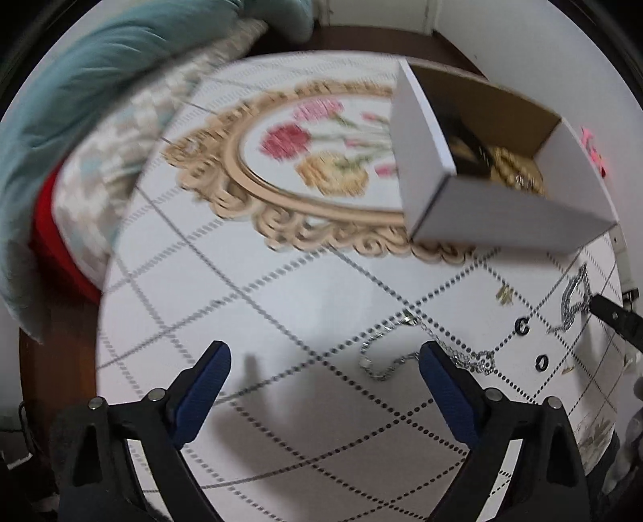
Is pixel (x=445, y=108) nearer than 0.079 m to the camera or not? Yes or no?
No
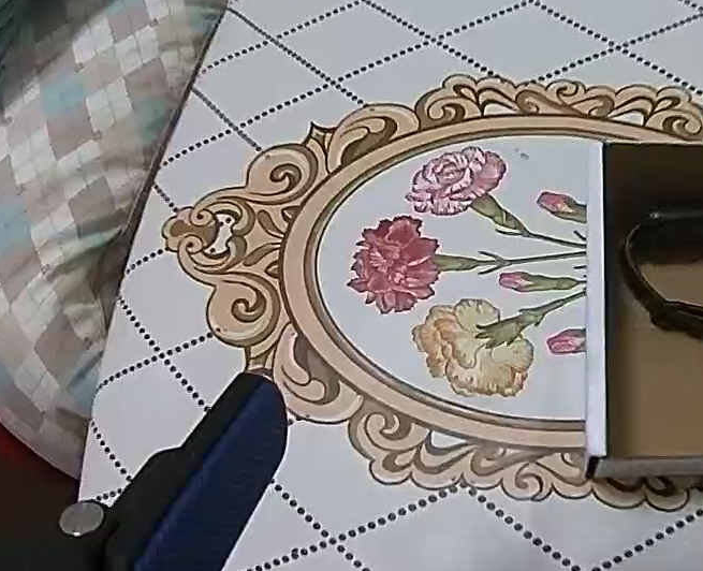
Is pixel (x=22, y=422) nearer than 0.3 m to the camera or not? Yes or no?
No
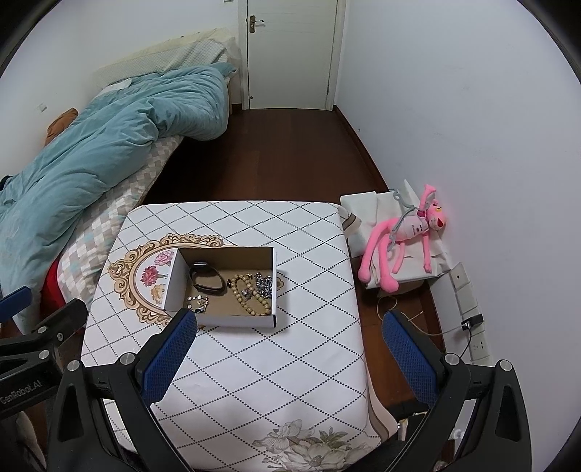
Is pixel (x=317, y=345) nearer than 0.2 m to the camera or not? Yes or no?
No
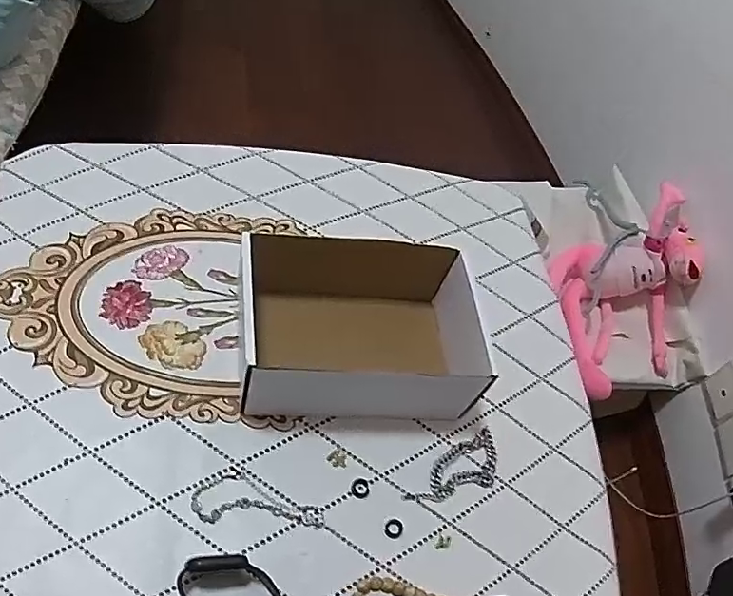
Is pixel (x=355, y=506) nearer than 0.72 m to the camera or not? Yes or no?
Yes
